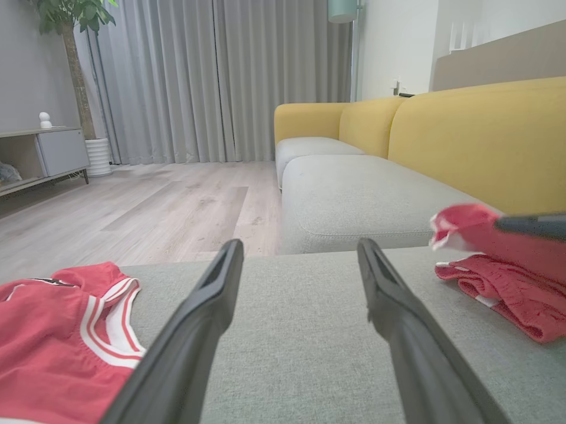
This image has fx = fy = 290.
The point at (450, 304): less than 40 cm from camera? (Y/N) Y
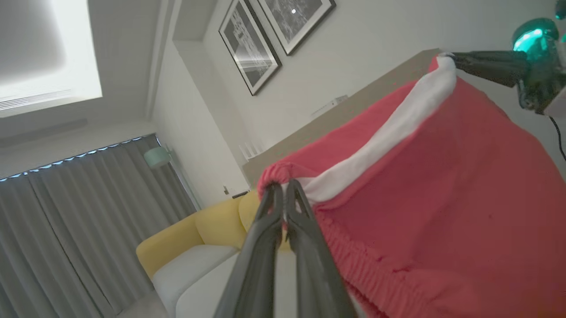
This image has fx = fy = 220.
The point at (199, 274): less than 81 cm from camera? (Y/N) N
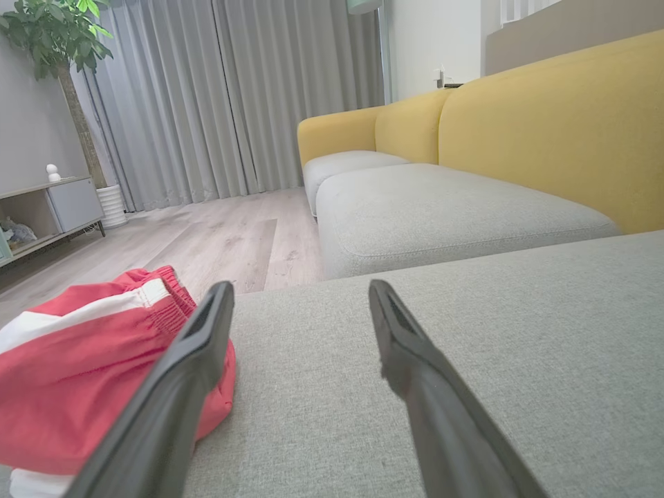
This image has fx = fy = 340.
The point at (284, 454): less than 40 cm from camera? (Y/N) Y
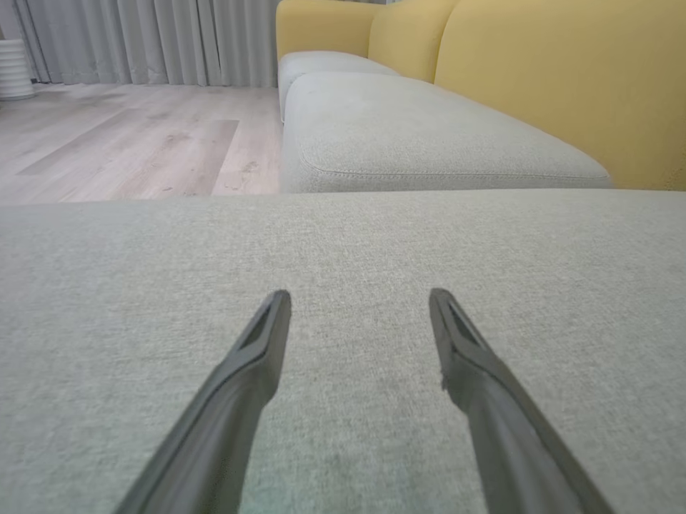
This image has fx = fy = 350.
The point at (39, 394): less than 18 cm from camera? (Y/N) Y
